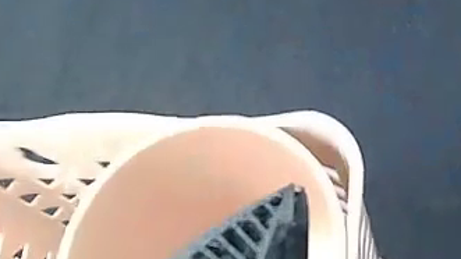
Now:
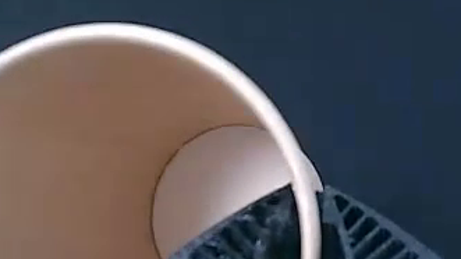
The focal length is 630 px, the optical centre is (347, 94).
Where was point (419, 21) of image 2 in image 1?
out of view
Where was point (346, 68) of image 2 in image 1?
out of view
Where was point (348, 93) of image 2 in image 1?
out of view
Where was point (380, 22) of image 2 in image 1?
out of view
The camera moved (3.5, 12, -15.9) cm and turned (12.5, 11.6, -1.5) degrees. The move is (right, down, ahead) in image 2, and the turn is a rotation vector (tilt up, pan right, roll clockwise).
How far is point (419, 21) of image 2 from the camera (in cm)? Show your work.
Match in image 1: out of view, so can't triangulate
Depth ≈ 50.1 cm
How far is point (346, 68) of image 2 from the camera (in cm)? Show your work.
Match in image 1: out of view, so can't triangulate
Depth ≈ 46.9 cm
